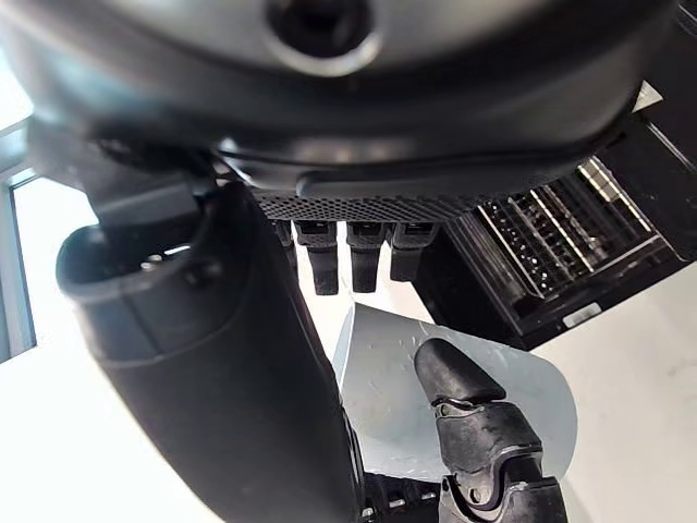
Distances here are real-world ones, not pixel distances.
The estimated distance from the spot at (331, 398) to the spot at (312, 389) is 1.1 cm.
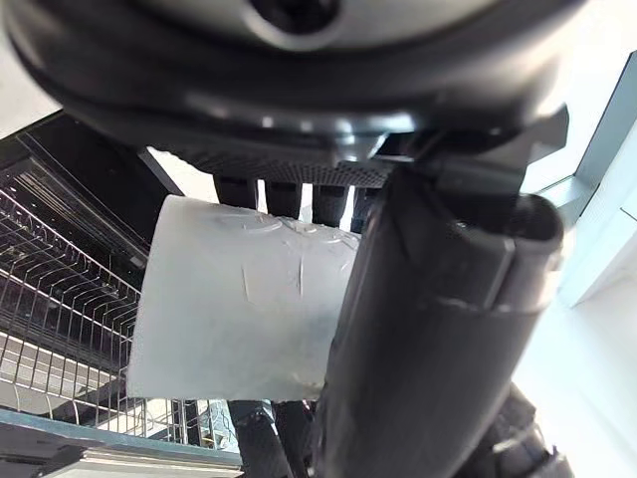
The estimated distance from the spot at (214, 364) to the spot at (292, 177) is 6.3 cm.
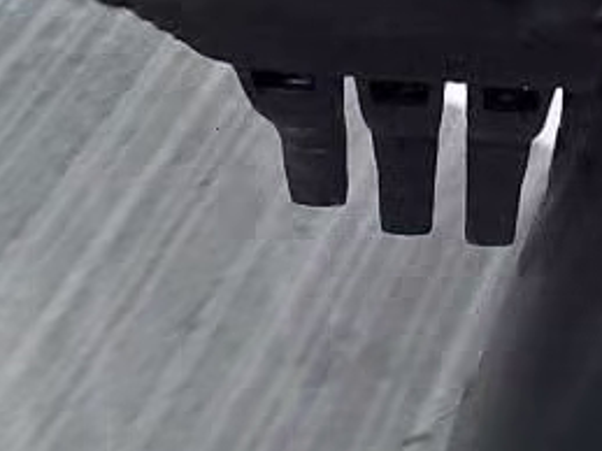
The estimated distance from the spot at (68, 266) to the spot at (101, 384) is 13.0 cm.
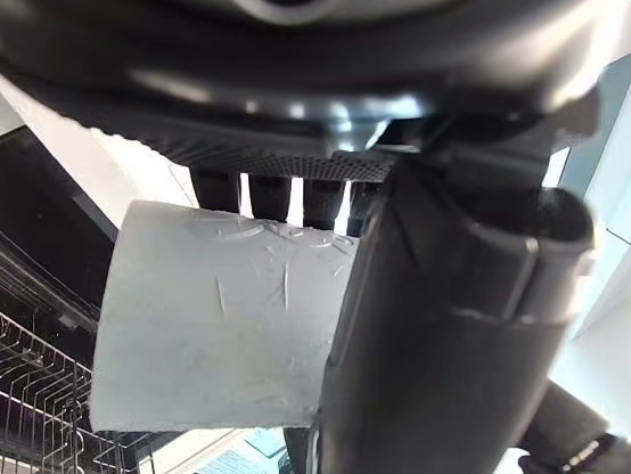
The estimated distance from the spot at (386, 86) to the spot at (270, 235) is 6.5 cm.
